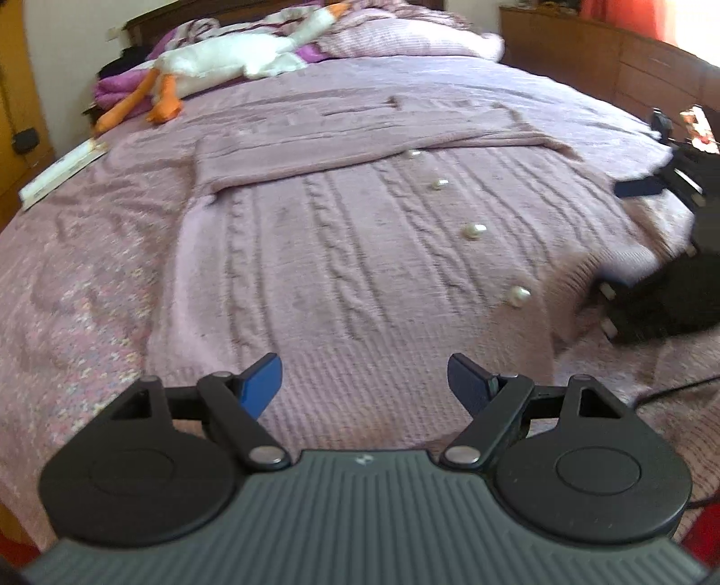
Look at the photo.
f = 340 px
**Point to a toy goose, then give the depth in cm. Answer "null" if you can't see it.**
[224, 59], 91 centimeters

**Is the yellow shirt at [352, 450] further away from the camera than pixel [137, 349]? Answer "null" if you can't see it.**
null

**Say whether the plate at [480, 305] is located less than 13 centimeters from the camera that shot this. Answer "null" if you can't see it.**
null

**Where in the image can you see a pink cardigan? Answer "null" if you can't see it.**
[351, 251]

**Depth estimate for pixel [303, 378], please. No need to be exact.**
Approx. 17 centimeters.

